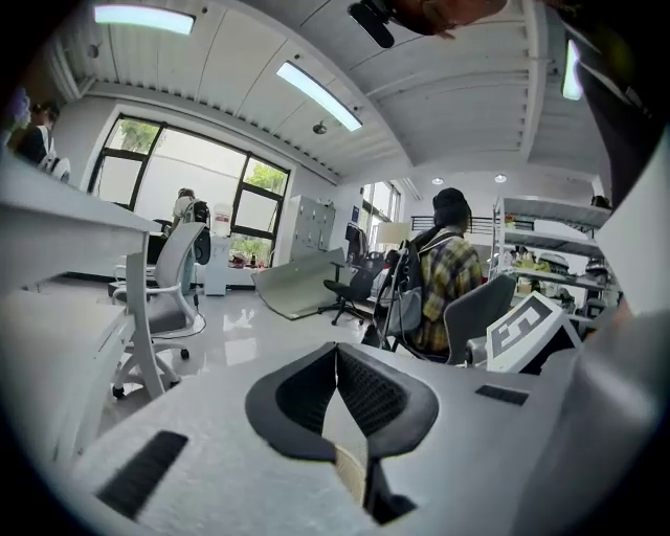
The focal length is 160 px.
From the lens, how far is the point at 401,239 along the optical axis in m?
4.27

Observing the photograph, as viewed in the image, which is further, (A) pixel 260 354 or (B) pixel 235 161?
(B) pixel 235 161

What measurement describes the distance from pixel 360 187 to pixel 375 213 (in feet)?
4.34

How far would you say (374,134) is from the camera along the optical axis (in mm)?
2084

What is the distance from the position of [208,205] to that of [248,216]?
2.455ft

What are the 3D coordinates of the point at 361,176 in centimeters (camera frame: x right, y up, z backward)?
(61.1, 199.4, -322.9)

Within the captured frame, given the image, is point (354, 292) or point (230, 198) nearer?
point (354, 292)

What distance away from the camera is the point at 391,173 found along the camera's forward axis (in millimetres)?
2758

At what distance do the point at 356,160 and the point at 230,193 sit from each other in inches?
100.13

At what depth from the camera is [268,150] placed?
8.042 ft

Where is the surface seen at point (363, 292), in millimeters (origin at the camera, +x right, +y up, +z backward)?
(391, -359, -2060)

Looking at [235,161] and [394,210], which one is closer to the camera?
[235,161]

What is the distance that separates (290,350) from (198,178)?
2994 millimetres

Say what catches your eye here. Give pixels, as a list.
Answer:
- windows (169, 188)

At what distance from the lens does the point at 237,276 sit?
96.64 inches

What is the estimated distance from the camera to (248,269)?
8.528 ft

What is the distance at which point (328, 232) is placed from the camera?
324.6 centimetres

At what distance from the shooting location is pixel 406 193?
7074mm
